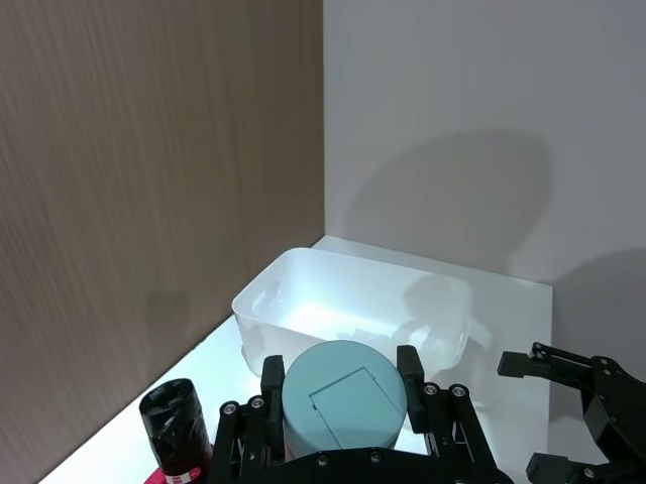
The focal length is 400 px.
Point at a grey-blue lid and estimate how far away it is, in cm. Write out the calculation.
Position in the image: (344, 393)
Endpoints: (283, 401), (404, 390)
Apparent span = √((404 - 283)² + (401 - 390)²) = 121 px
Real span ≈ 5.0 cm
Distance from the camera = focal length × real span / apparent span = 400 × 5.0 / 121 = 16.5 cm
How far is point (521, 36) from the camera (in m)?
0.627
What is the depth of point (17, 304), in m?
0.384
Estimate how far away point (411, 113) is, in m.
0.759
